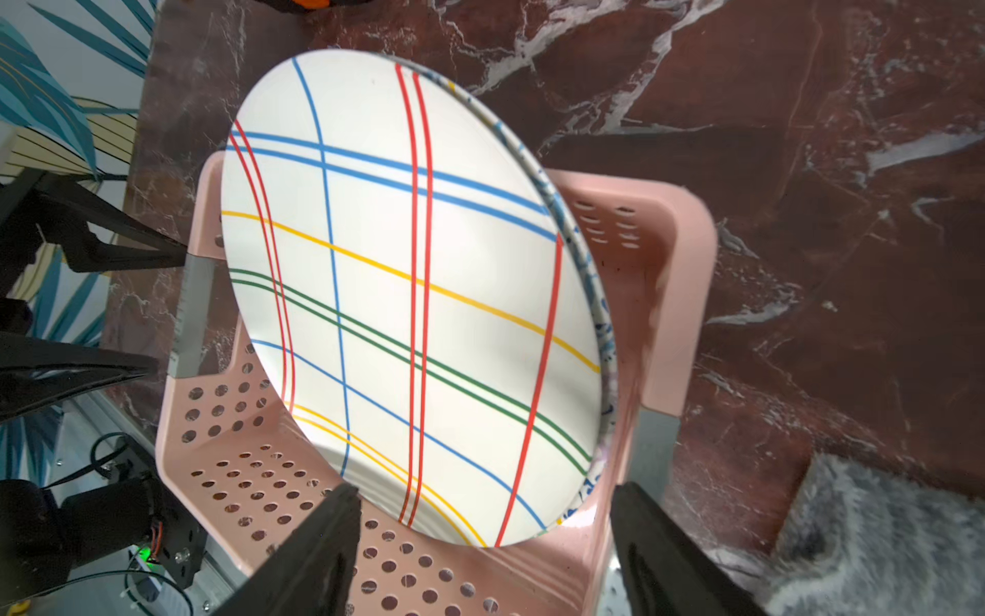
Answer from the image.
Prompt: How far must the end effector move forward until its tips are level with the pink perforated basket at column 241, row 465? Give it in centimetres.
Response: 11.7 centimetres

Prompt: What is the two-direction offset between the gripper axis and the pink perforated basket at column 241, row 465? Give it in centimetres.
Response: left 18.4 centimetres, then down 13.0 centimetres

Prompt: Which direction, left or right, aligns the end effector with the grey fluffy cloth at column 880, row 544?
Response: right

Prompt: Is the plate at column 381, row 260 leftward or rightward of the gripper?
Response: left

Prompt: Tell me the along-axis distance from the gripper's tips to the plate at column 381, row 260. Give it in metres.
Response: 0.093 metres

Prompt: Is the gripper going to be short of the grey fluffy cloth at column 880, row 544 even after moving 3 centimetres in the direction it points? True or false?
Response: false

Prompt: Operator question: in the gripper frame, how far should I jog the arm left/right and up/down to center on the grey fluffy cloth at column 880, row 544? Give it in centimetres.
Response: right 14.6 centimetres, then down 4.4 centimetres

